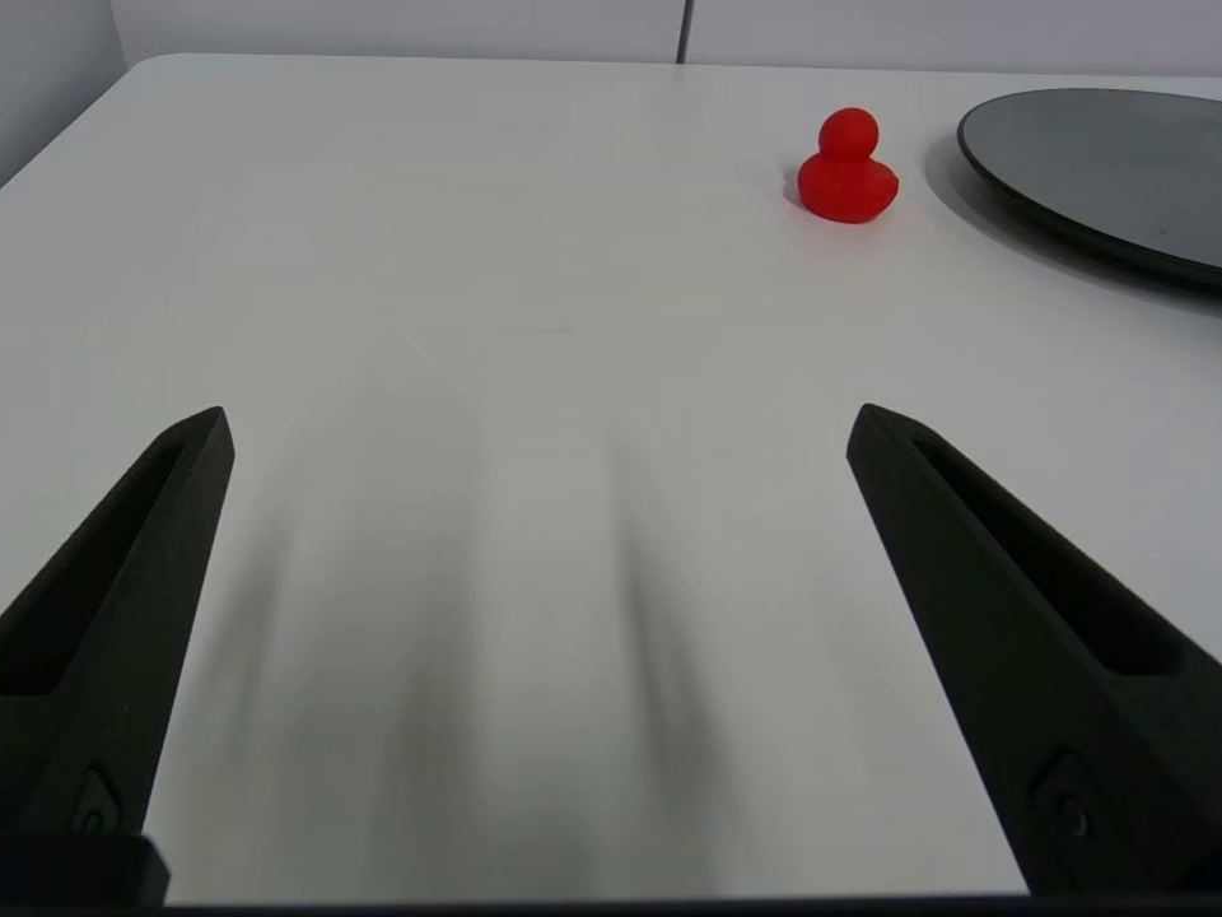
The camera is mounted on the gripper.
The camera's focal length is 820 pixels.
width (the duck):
4.1 centimeters
